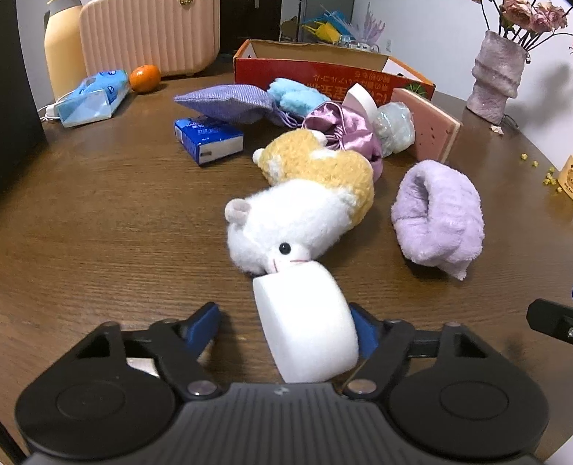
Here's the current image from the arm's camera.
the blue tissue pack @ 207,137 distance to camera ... 25.5 cm
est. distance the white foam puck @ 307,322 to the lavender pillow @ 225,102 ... 22.0 cm
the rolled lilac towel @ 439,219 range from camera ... 16.6 cm
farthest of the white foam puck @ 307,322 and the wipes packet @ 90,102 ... The wipes packet
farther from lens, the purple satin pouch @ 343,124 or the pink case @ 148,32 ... The pink case
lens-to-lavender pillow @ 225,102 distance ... 24.0 cm
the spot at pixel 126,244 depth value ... 19.5 cm
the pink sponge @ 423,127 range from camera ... 28.5 cm
